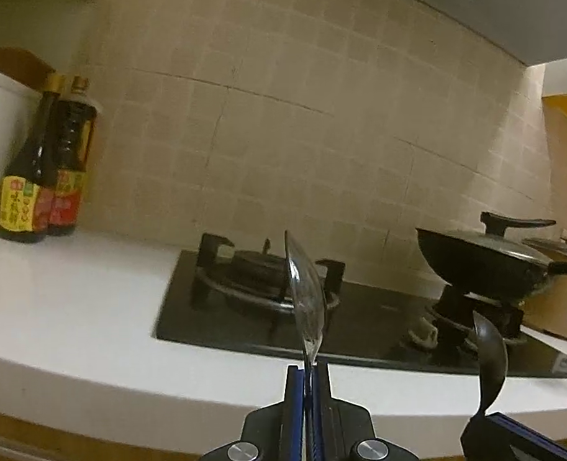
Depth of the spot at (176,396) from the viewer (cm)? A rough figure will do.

about 23 cm

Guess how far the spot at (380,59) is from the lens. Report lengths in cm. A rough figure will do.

about 84 cm

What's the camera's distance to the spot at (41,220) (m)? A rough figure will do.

about 0.52 m

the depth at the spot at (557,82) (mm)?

about 903 mm

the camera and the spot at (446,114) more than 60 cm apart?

yes

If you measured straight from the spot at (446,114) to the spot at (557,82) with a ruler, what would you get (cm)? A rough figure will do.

about 46 cm

